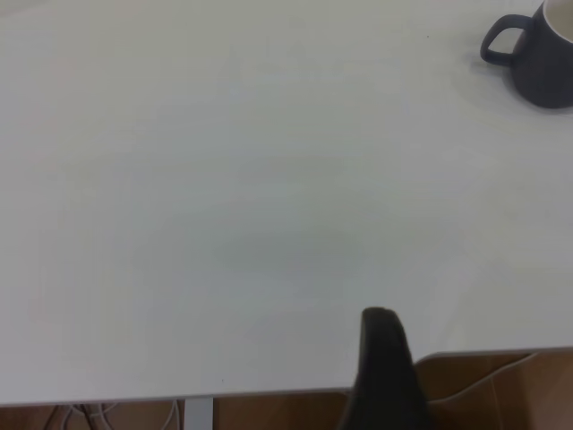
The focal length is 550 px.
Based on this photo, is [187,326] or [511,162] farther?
[511,162]

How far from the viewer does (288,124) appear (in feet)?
1.823

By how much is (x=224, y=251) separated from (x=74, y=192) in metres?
0.159

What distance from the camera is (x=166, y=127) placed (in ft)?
1.828

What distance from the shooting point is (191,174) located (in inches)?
20.94

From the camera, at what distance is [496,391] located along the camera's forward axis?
1.202m

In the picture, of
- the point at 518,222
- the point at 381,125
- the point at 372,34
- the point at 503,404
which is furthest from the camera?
the point at 503,404

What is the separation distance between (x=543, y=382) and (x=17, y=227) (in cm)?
111.9

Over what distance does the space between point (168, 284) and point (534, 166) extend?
14.11 inches

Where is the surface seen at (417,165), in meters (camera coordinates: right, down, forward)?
(0.121, -0.054, 0.530)

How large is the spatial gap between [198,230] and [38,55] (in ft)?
0.936

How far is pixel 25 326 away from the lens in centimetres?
47.1

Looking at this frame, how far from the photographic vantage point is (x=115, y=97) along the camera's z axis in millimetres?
576

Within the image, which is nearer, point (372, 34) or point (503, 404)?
point (372, 34)

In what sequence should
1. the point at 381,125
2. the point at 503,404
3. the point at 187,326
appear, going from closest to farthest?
the point at 187,326
the point at 381,125
the point at 503,404

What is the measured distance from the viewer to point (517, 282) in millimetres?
475

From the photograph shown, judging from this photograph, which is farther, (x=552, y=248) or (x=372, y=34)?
(x=372, y=34)

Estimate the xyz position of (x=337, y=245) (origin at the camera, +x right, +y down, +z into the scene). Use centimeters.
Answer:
(4.1, 2.1, 49.5)

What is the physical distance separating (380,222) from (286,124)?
143 millimetres

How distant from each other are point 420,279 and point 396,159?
4.87 inches

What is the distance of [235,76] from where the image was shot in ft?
1.919

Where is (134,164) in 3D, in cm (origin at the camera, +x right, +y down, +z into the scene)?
(-15.4, -5.6, 53.9)

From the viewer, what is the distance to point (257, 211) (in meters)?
0.512
